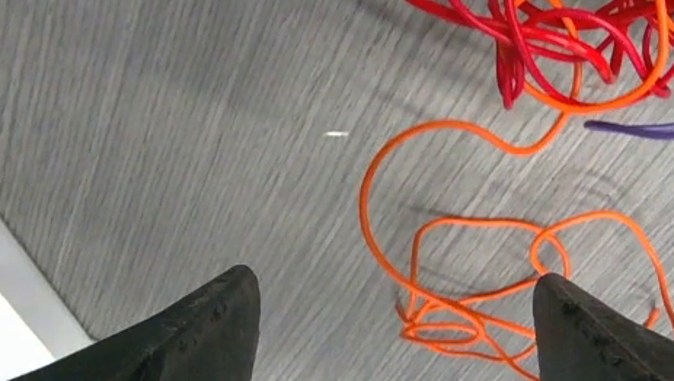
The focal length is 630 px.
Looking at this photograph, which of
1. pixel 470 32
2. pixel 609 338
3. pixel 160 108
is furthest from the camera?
pixel 160 108

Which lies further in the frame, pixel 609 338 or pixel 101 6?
pixel 101 6

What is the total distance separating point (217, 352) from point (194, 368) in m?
0.013

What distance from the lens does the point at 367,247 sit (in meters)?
0.215

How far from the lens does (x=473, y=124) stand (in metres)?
0.183

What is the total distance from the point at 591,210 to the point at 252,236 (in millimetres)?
113

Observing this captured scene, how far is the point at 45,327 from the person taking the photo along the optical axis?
0.233 metres

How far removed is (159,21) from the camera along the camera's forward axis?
0.577 feet

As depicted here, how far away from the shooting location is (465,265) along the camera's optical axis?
21.6cm

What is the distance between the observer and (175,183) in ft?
0.679

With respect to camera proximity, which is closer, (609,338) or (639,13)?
(609,338)

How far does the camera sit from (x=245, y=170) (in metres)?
0.201

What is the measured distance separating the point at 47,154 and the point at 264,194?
0.221ft

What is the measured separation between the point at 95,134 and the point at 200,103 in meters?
0.036

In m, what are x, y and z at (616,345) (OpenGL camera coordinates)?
(0.042, -0.023, -0.090)

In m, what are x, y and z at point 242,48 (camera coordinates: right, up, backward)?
(-0.025, 0.039, -0.178)

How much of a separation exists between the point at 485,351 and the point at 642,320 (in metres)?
0.060

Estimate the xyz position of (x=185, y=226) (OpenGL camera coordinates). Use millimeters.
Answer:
(-50, -12, -217)

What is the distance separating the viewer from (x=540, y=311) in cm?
13.5

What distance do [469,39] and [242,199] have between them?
0.291 feet

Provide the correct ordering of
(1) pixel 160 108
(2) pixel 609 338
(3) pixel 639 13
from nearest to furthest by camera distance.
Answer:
(2) pixel 609 338 < (3) pixel 639 13 < (1) pixel 160 108

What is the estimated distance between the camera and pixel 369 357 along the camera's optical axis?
248 millimetres

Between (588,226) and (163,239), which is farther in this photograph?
(163,239)
